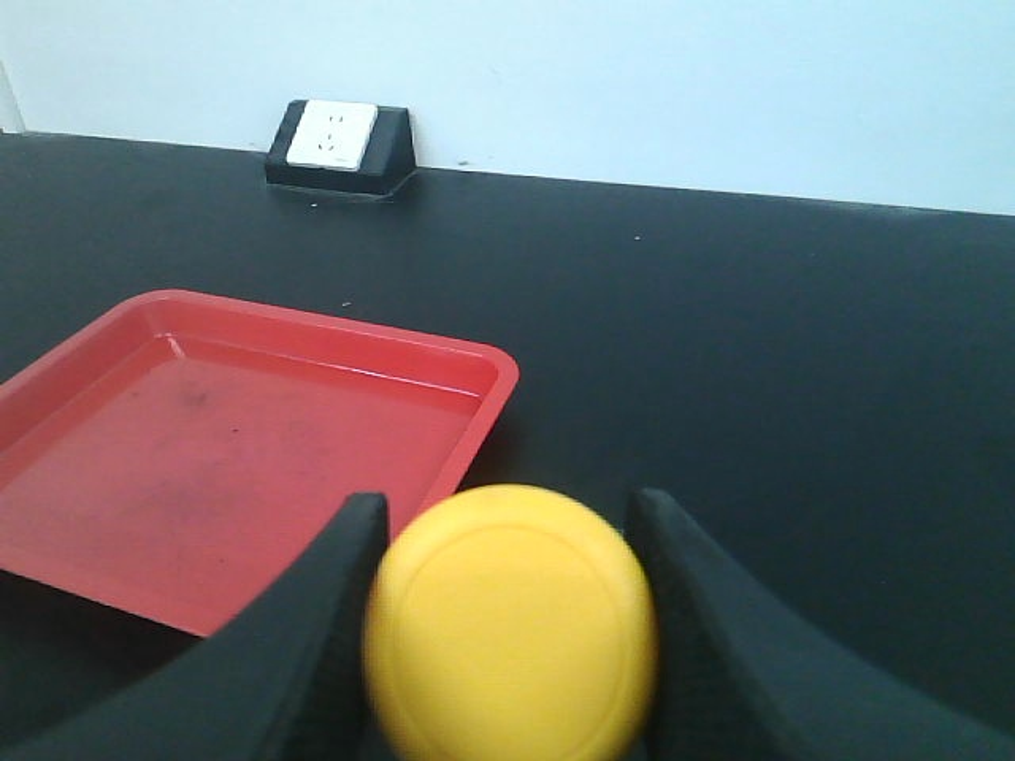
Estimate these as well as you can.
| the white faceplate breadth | 9 cm |
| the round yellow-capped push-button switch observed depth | 9 cm |
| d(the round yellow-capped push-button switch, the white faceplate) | 85 cm |
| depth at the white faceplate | 87 cm |
